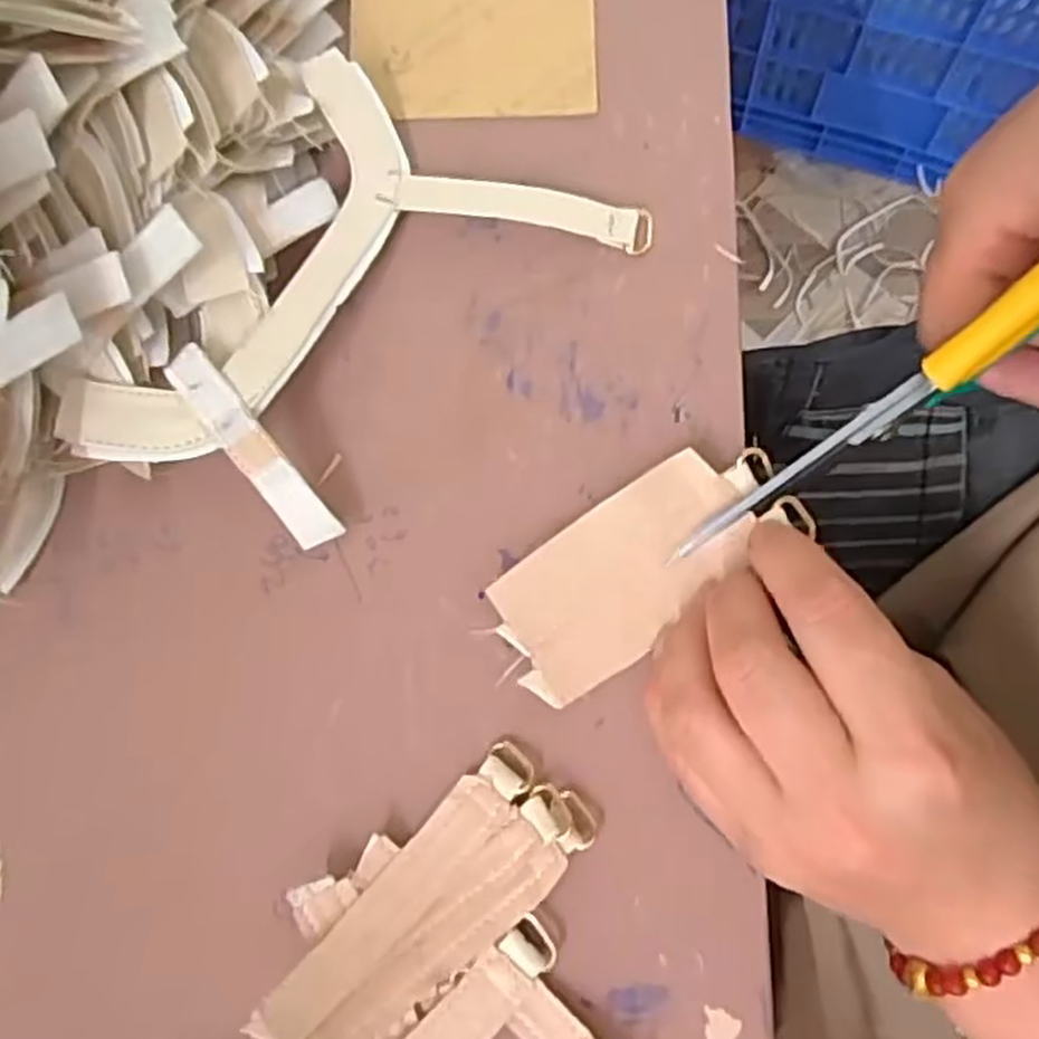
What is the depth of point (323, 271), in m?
0.266
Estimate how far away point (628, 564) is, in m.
0.260
